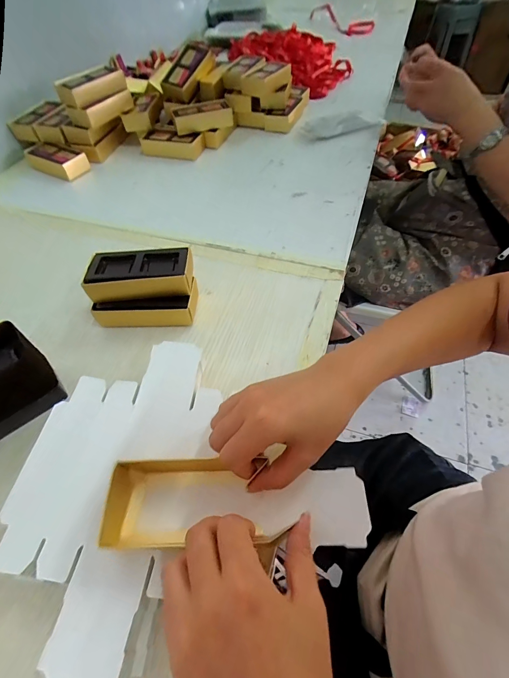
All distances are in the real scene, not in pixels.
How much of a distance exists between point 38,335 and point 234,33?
1.159m

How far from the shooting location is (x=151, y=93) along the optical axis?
0.713 m

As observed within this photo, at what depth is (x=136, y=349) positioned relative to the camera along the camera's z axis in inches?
15.58

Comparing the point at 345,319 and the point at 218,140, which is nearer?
the point at 218,140

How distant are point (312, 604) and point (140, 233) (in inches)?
19.77

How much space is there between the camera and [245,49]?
89.4 cm

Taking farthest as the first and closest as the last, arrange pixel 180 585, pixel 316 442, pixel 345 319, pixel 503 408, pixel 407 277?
pixel 503 408 > pixel 345 319 > pixel 407 277 > pixel 316 442 > pixel 180 585

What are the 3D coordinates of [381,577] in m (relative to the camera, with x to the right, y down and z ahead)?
(0.135, 0.252, 0.352)

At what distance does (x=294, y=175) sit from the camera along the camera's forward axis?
1.968 feet

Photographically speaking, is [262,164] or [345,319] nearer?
[262,164]

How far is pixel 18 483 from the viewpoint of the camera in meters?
0.269

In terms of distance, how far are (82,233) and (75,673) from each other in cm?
51.5

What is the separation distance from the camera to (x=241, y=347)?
387 mm

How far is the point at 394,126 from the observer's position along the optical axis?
1.339 metres

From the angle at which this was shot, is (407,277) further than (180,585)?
Yes

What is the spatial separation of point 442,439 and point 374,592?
85.2 cm

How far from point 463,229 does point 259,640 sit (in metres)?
0.800

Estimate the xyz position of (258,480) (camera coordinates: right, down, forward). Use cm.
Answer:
(0.3, 10.2, 24.0)

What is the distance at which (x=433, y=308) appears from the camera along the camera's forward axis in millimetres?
318

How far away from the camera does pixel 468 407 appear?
108.6 centimetres

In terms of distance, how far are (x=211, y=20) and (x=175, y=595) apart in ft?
5.533

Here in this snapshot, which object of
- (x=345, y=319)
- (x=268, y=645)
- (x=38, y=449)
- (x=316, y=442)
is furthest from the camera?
(x=345, y=319)

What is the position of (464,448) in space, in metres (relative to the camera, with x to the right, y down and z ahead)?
(0.652, 0.340, 1.033)
